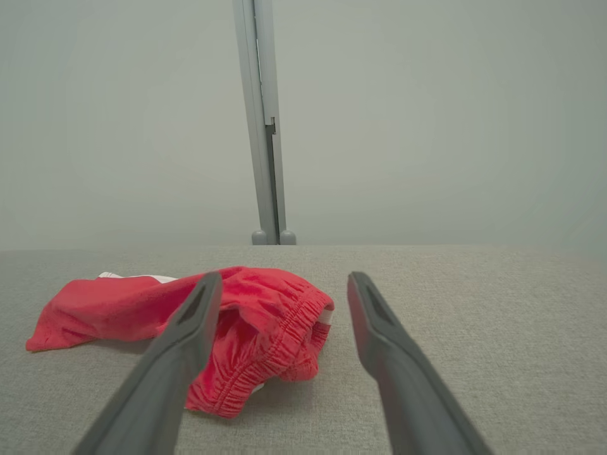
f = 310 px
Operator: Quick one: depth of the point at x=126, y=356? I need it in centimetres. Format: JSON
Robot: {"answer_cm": 25.2}
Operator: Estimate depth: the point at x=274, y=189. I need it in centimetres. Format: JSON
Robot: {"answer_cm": 75.8}
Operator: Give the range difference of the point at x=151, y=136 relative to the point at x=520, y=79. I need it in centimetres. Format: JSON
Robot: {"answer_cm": 9.3}
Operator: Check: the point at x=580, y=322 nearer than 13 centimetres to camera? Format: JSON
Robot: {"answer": false}
